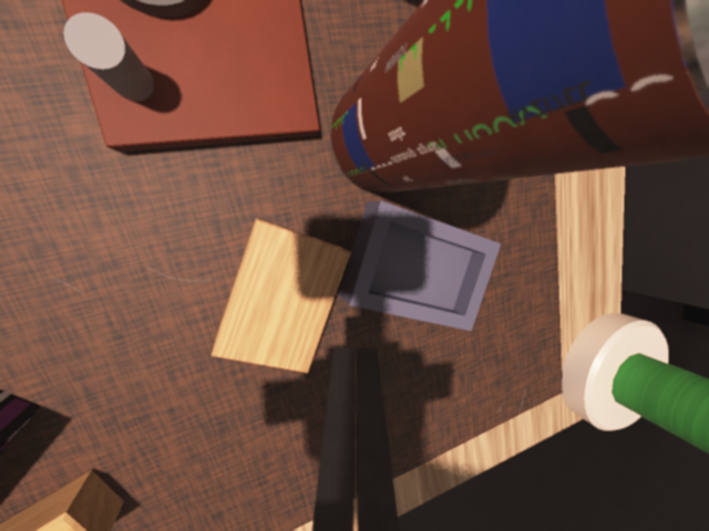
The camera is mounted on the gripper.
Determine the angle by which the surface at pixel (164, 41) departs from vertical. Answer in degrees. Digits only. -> 90
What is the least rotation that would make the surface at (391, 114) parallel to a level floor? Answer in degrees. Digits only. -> 90
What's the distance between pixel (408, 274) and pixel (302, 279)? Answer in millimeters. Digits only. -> 62
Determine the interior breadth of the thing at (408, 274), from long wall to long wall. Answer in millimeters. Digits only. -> 36
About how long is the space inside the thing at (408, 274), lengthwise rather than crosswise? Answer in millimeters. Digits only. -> 61
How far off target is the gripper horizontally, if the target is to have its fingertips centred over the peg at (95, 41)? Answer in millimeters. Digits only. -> 125
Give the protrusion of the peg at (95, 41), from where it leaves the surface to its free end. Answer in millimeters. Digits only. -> 28
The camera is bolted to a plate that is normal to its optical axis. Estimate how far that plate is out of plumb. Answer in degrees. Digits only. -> 69
